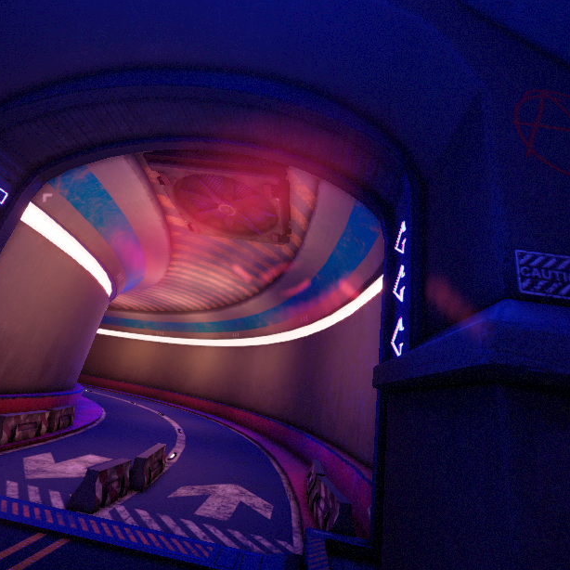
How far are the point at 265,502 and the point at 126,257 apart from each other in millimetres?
16082

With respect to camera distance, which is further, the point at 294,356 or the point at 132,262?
the point at 294,356

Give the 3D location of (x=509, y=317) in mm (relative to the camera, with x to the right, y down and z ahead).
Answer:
(2403, 343, 3158)

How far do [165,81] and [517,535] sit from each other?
1202 centimetres

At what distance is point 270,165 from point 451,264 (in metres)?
8.36

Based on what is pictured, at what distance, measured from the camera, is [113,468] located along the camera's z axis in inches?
302

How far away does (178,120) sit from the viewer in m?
10.5

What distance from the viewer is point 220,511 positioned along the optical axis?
8.22 metres

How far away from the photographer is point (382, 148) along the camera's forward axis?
7.89 m

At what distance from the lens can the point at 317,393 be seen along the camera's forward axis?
18.3m

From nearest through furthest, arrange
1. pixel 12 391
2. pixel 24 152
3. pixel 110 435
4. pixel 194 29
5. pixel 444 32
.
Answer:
pixel 444 32 < pixel 194 29 < pixel 24 152 < pixel 12 391 < pixel 110 435

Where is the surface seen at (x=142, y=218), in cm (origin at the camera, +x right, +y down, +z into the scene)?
(-763, -356, 1598)

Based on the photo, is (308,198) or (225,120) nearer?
(225,120)

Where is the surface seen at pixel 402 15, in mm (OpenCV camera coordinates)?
(2348, -5391, 5840)

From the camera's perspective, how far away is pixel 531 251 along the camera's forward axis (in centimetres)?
378

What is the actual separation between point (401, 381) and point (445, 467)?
138 centimetres

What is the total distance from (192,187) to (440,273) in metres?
12.0

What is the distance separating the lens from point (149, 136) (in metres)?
11.1

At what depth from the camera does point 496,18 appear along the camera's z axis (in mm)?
5407

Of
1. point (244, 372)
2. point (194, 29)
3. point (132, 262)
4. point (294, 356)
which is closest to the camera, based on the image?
point (194, 29)

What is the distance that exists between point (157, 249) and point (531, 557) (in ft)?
67.9

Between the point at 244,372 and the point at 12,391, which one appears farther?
the point at 244,372

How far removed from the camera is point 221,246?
20713mm
